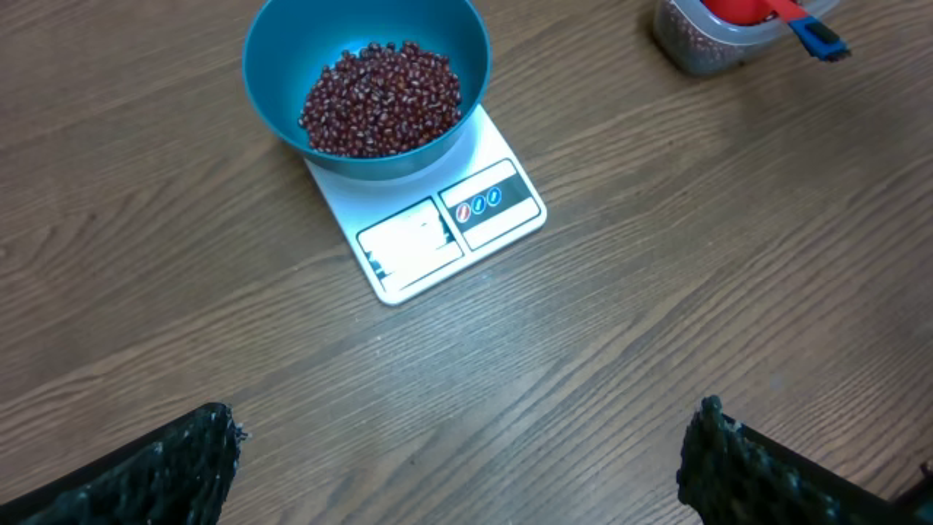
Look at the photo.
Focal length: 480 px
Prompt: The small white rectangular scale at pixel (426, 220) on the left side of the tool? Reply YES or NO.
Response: YES.

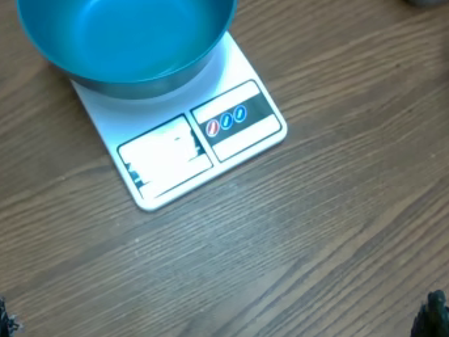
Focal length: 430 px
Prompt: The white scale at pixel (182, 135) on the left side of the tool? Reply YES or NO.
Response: YES.

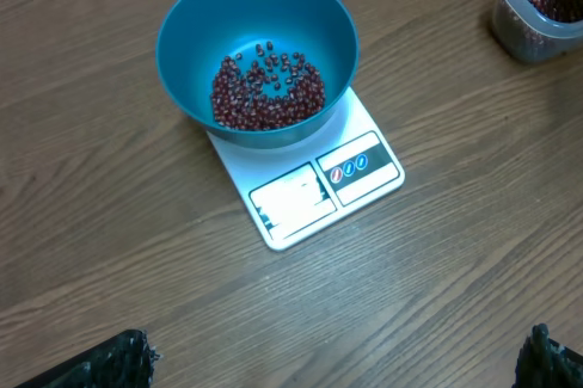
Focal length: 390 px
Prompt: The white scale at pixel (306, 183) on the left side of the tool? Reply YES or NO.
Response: YES.

